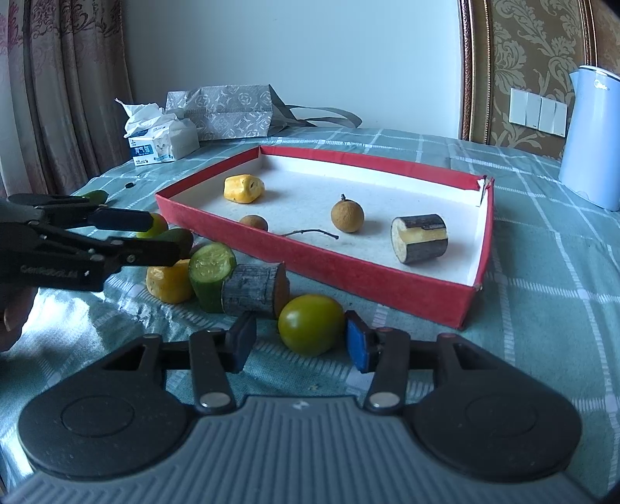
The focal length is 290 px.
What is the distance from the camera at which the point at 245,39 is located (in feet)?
2.40

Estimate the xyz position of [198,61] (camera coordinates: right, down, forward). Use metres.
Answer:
(-0.354, -0.658, 0.826)

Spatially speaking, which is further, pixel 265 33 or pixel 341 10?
pixel 265 33

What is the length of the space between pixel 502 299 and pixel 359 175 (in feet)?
0.73

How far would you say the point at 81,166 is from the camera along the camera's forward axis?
30.62 inches

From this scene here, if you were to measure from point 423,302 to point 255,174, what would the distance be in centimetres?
30.5

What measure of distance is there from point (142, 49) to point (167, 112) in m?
0.73

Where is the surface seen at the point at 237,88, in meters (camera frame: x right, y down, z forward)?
(-0.131, -0.338, 0.545)

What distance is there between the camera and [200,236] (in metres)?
0.27

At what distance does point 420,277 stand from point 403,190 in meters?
0.19

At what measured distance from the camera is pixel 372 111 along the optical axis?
72.5 cm

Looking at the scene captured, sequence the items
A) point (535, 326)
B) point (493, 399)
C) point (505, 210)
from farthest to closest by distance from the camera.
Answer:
point (505, 210) → point (535, 326) → point (493, 399)

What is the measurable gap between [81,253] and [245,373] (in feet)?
0.36

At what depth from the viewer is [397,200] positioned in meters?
0.29

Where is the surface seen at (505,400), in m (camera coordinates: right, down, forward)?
(0.047, 0.035, 0.046)

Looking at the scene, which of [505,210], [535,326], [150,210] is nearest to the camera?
[535,326]

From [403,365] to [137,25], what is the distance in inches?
55.08

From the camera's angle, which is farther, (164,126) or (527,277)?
(164,126)

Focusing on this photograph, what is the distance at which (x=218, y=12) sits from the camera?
2.292 ft

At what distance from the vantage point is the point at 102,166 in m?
0.91

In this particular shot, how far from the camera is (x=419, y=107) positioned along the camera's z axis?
0.66m

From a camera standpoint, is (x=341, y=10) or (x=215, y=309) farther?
(x=341, y=10)

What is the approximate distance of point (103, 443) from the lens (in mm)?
35
